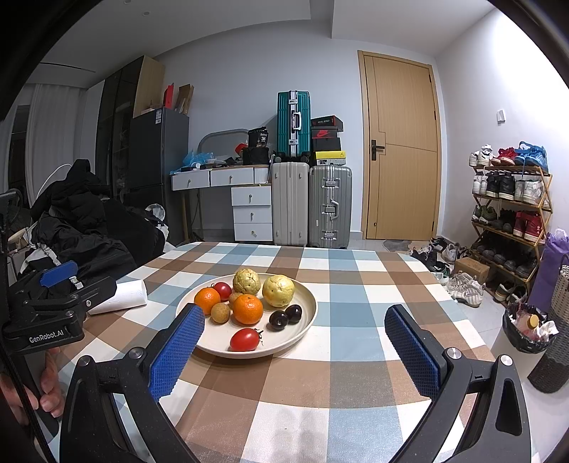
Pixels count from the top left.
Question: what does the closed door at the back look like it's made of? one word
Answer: wood

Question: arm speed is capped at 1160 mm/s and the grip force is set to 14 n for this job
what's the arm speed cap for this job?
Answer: 1160 mm/s

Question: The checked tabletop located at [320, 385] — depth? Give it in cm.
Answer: 19.6 cm

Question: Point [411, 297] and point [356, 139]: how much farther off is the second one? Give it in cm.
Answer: 181.5 cm

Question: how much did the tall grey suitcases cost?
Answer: can't tell from the photo

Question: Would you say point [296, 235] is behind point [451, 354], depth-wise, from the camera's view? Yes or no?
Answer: yes

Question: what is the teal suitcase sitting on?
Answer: the grey suitcases

